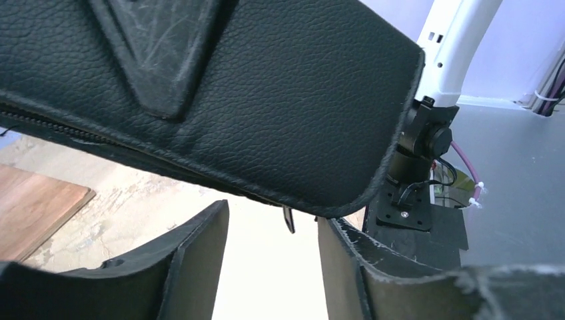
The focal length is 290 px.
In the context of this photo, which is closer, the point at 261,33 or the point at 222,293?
the point at 261,33

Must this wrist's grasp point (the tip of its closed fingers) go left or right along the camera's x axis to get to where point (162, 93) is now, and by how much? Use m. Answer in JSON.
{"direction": "left", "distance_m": 0.030}

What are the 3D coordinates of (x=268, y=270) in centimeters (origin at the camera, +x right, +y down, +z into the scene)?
(-2.2, 13.2, 35.0)

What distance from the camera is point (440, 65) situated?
304 mm

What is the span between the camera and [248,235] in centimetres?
38.9

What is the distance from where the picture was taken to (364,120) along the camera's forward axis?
11.4 centimetres

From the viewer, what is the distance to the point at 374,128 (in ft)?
0.380

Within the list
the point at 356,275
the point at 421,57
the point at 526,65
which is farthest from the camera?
the point at 526,65

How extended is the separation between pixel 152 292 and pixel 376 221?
1.194 feet

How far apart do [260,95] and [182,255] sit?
5.7cm

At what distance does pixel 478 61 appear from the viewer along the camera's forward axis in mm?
561

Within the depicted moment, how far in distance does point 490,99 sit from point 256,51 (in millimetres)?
669

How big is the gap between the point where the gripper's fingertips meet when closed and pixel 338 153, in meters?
0.054

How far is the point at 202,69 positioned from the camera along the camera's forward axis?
0.092m

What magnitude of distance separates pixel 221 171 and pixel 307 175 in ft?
0.104

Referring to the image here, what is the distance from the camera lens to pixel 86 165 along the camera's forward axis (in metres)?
0.510

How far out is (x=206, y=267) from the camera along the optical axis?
0.332ft

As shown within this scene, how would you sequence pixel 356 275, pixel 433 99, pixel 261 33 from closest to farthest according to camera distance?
pixel 356 275
pixel 261 33
pixel 433 99

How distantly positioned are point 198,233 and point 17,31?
76 millimetres

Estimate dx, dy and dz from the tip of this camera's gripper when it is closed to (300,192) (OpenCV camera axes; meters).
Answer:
(0.013, -0.013, -0.040)

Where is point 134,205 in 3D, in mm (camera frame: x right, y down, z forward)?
(-234, 65, 436)

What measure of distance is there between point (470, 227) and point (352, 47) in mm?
365

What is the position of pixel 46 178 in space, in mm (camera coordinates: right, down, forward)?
(-399, 26, 471)

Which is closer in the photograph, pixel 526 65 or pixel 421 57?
pixel 421 57

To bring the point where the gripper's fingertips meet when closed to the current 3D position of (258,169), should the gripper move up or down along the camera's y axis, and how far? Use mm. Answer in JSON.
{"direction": "up", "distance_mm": 22}

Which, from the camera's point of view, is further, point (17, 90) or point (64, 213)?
point (64, 213)

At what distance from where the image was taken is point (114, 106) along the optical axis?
0.086m
